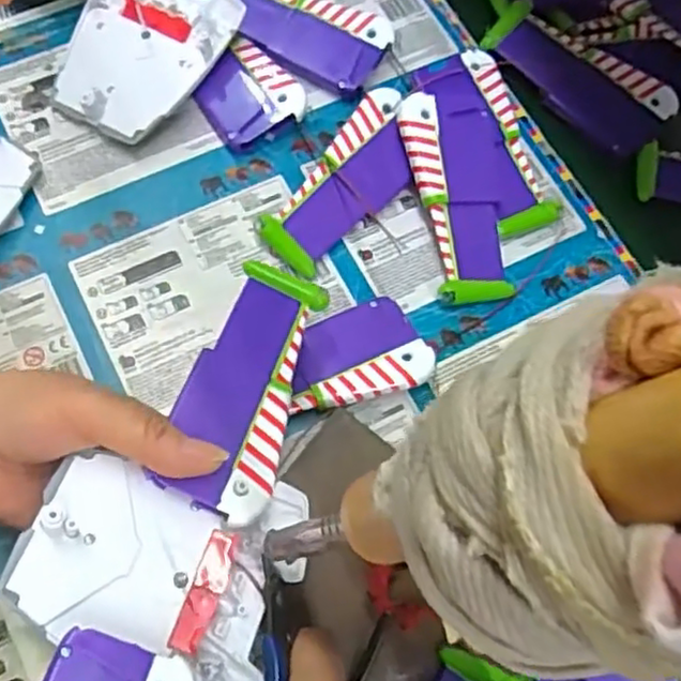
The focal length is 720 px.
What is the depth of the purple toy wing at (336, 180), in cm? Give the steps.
Endpoints: (402, 96), (270, 250)
True size ≈ 11.7 cm
Size in the image = √((402 - 270)² + (250 - 96)²) = 203 px
Distance from the camera = focal length × true size / size in the image = 720 × 11.7 / 203 = 41.5 cm
